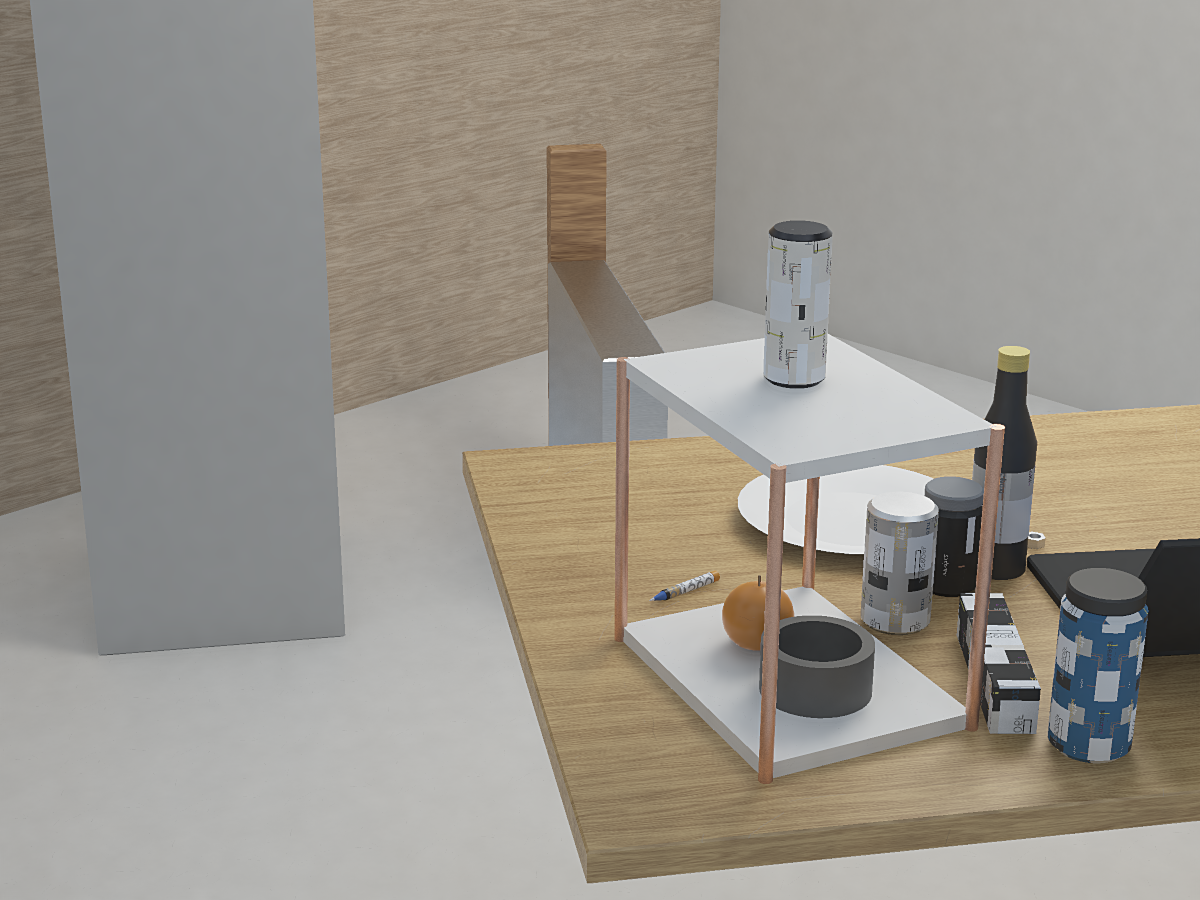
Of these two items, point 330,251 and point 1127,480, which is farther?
point 330,251

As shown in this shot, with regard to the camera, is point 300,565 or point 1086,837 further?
point 300,565

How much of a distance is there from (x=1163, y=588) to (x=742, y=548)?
46.9cm

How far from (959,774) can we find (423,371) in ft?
10.502

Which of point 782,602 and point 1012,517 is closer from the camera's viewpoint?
point 782,602

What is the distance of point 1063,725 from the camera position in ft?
5.206

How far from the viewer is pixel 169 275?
3.153 metres

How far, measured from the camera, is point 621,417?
1.704 meters

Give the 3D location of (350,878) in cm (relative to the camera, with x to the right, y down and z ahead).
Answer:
(-35.9, 61.6, 275.9)

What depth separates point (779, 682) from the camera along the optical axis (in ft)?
5.353

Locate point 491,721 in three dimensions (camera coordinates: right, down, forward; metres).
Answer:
(-0.180, 0.449, 3.176)

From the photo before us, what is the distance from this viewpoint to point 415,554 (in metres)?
3.781

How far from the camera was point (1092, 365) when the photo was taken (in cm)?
449.6

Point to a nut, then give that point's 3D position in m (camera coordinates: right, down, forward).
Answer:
[1036,540], at (0.450, 0.093, 1.978)

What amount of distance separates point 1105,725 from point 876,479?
595 millimetres

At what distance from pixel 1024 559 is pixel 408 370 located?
286.0cm

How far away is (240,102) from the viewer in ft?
10.076

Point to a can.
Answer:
[899, 562]

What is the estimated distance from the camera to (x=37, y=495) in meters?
3.996
